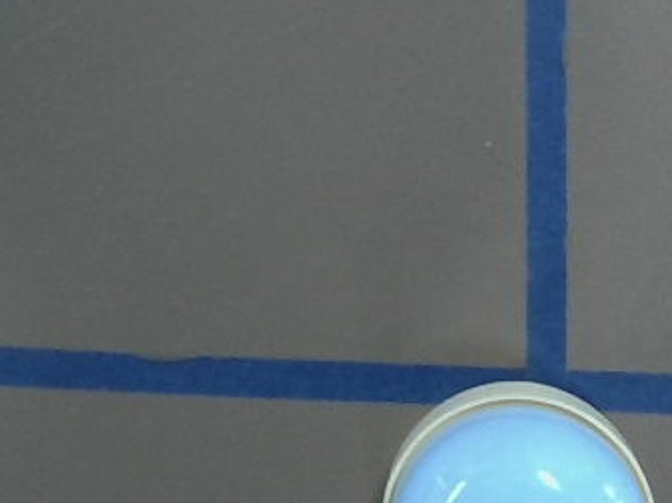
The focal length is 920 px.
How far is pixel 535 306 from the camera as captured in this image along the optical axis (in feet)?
0.72

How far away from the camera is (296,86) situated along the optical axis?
22.3 cm

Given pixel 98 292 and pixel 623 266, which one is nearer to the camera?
pixel 623 266

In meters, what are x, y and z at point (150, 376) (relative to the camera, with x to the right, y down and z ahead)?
(-0.045, 0.030, 0.235)

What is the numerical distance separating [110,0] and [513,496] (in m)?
0.15

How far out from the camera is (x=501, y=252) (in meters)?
0.22

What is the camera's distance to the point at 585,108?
21.3 cm

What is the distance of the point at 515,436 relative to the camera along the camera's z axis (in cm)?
19.4

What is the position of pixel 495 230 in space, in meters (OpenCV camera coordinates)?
(0.038, -0.005, 0.218)

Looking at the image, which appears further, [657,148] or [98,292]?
[98,292]

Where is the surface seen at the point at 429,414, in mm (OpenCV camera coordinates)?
(22, 38, 219)

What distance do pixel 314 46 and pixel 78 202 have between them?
0.07m

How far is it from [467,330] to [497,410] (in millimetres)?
26

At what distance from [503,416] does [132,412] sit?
0.09 m

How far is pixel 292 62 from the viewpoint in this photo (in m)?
0.22

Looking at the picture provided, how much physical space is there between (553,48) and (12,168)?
136 mm

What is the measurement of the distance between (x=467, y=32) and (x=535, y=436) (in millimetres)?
95

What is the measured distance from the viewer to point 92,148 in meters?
0.23

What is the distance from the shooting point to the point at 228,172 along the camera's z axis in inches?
8.96

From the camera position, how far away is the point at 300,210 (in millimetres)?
225

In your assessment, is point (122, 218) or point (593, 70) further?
point (122, 218)
